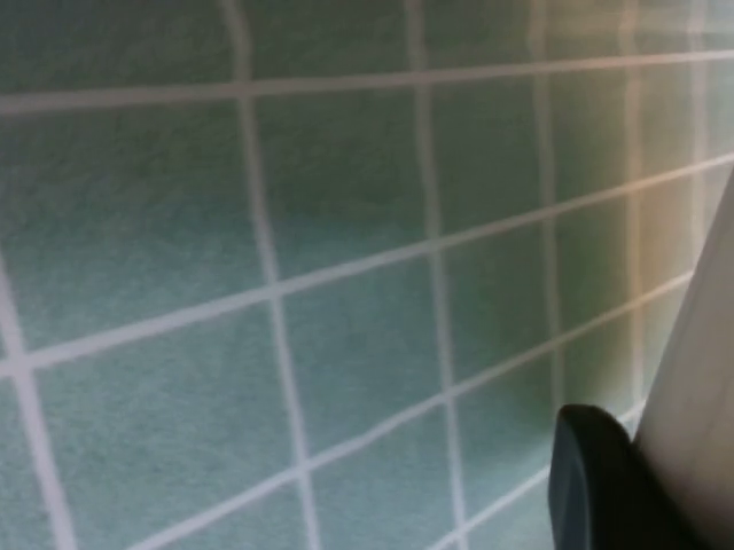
measured depth of the spot at pixel [210, 87] (mm) ... 135
the spot at pixel [249, 141] camera depth (mm) ... 142
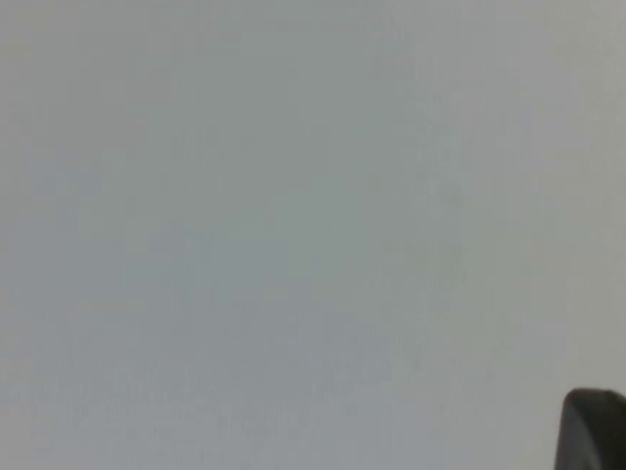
measured depth of the spot at pixel [562, 221] (mm) ... 404
the spot at pixel [256, 31] camera depth (mm) ... 402
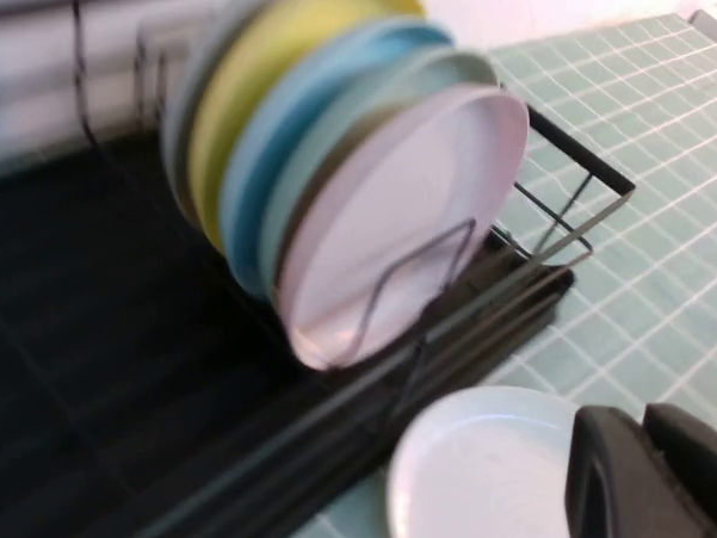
measured depth of the spot at pixel [643, 366] (mm) ... 552
the spot at pixel [365, 515] camera depth (mm) ... 411
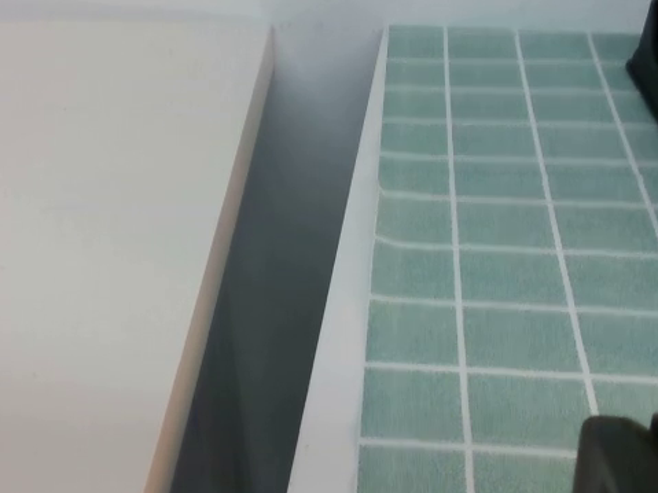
measured depth of the spot at pixel [48, 249] (mm) ... 478
the spot at pixel [348, 276] camera depth (mm) ... 408
